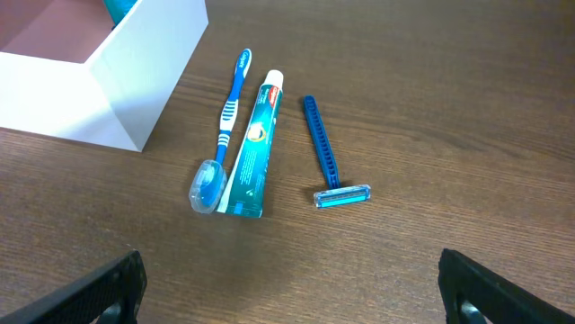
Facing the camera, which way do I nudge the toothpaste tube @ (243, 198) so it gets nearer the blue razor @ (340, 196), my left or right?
left
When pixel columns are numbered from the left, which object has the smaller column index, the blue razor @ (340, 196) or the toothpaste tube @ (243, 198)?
the toothpaste tube
